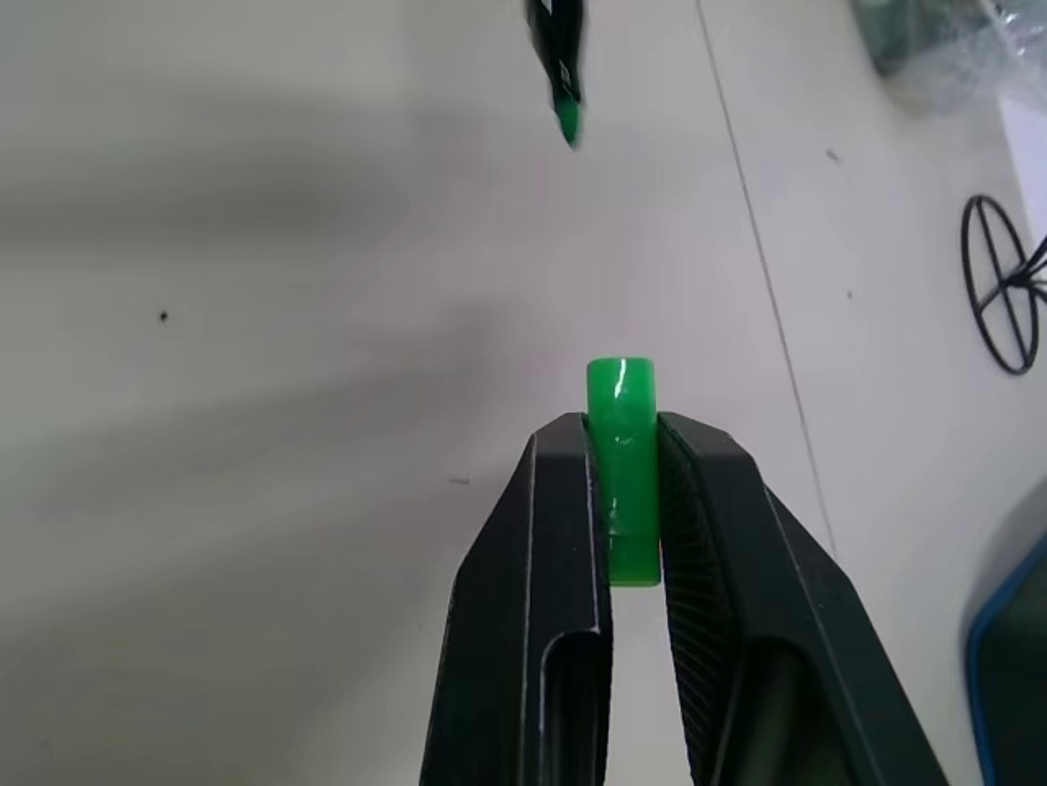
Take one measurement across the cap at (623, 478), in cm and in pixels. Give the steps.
True size ≈ 3.3 cm
Edges: (621, 357), (625, 585)
Size in the image = √((625 - 621)² + (585 - 357)²) = 228 px
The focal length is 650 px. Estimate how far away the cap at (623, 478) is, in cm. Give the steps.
Depth = focal length × true size / size in the image = 650 × 3.3 / 228 = 9.4 cm
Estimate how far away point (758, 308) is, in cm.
28.9
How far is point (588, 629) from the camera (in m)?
0.059
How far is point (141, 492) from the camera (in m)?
0.125
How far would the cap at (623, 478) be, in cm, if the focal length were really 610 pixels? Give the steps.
Depth = focal length × true size / size in the image = 610 × 3.3 / 228 = 8.8 cm
